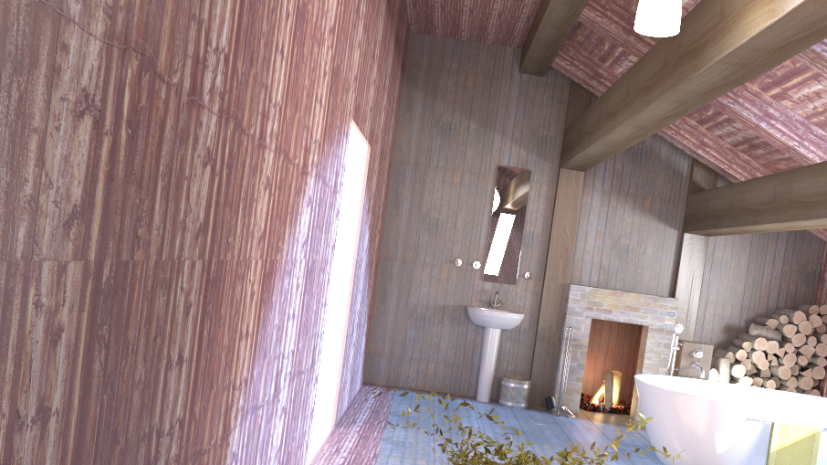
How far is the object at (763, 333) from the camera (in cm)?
813.1
